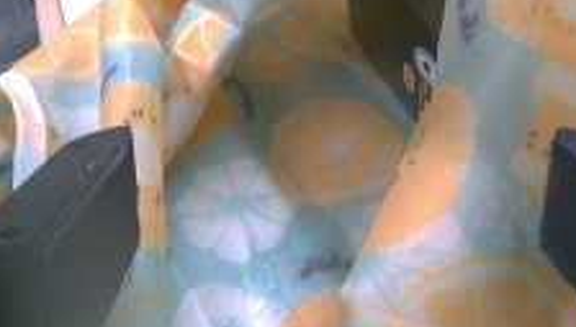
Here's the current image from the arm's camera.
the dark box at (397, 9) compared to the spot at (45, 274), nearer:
The spot at (45, 274)
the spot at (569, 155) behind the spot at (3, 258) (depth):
24 mm
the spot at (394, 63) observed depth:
223 mm
